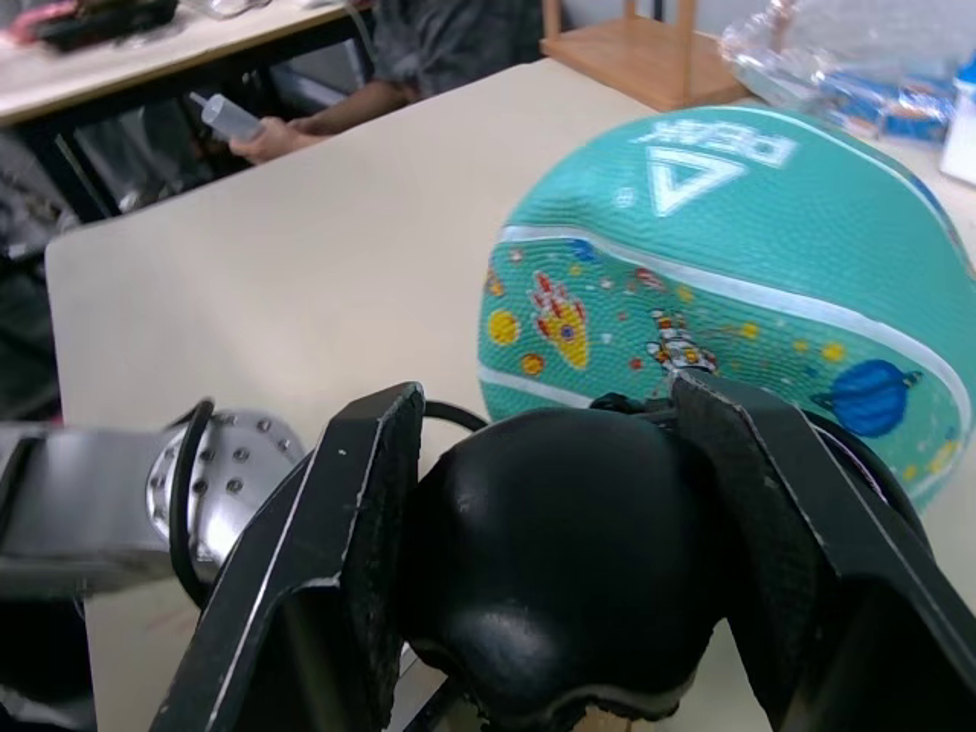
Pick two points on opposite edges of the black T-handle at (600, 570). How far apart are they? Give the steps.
True size ≈ 4.2 cm
Endpoints: (400, 570), (735, 570)
Size in the image = 735 - 400 = 335 px
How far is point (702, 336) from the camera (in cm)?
17.5
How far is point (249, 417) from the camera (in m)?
0.243
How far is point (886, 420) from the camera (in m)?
0.163
